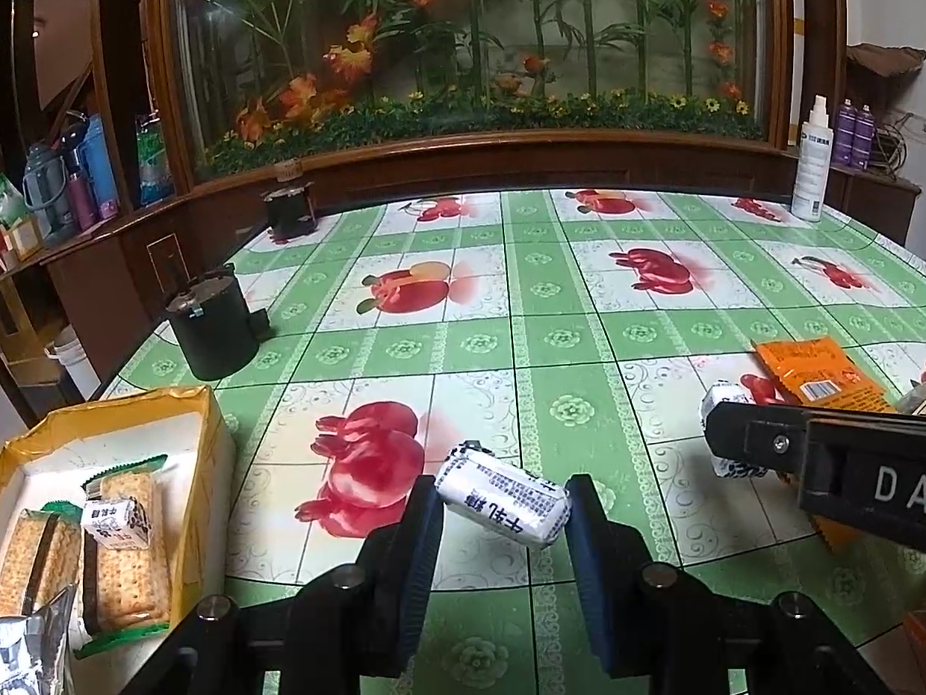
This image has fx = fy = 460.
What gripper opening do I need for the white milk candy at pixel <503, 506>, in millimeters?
17 millimeters
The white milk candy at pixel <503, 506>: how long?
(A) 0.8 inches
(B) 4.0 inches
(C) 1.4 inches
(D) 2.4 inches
(C)
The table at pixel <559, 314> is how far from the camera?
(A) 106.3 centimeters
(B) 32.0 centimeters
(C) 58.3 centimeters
(B)
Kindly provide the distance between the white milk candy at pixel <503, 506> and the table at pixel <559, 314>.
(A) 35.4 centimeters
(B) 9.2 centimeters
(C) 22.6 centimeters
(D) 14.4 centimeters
(C)
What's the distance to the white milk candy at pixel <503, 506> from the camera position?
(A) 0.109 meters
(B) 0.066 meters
(A)
